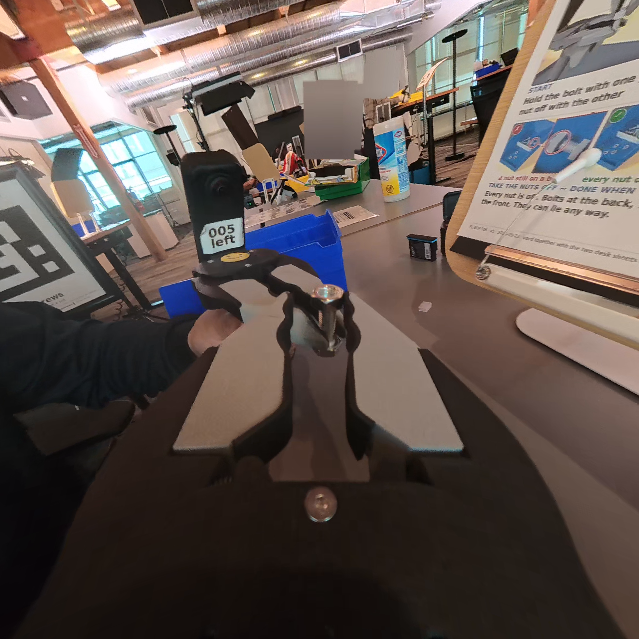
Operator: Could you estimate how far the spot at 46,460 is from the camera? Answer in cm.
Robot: Around 33.8 cm.
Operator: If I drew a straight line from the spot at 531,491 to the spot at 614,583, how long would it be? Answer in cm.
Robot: 15.5 cm or so.
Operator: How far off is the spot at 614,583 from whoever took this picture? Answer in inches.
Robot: It's 5.1 in away.
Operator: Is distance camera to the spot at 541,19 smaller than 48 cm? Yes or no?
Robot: yes
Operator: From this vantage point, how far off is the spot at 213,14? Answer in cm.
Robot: It's 329.6 cm away.
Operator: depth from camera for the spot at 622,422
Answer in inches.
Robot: Maybe 7.3 in.
